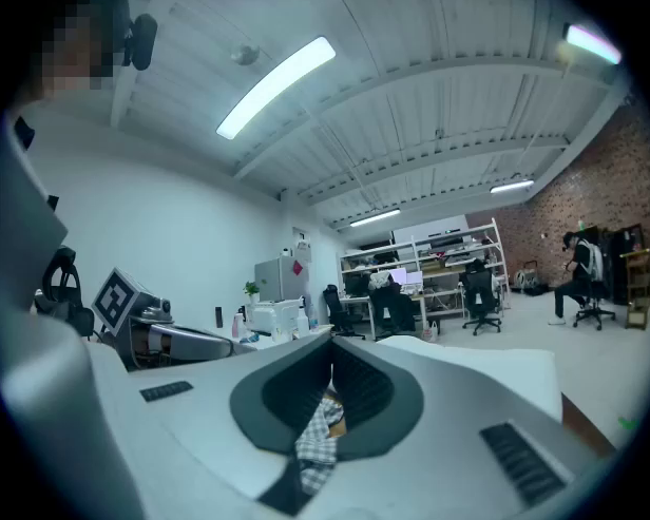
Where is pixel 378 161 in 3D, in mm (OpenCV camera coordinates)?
(821, -1532, 2155)

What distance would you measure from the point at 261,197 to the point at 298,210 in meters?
0.71

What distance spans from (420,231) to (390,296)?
4463 millimetres

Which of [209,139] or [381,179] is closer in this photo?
[209,139]

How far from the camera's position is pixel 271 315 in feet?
3.48

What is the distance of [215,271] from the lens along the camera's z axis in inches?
61.17

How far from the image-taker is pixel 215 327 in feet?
4.62

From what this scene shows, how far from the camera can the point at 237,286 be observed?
175.7cm

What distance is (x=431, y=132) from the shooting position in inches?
58.84

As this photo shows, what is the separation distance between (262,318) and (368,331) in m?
2.62

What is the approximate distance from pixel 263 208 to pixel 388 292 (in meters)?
2.26

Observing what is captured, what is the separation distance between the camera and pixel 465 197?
297.1 centimetres

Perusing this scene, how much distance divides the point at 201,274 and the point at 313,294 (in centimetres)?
177.3

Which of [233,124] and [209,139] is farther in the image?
[209,139]

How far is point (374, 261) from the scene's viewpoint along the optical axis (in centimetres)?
387.1

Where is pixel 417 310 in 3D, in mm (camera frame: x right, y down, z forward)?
(1859, 1031, 2839)

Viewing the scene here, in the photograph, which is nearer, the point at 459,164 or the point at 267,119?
the point at 267,119

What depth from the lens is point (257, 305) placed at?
4.069 ft

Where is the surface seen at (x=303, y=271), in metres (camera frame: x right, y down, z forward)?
(-0.283, 0.152, 2.052)

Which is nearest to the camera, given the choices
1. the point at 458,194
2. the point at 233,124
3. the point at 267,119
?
the point at 233,124

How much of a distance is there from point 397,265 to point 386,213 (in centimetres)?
124.9

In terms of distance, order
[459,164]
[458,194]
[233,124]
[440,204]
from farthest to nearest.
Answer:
1. [440,204]
2. [458,194]
3. [459,164]
4. [233,124]

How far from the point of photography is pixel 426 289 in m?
3.02
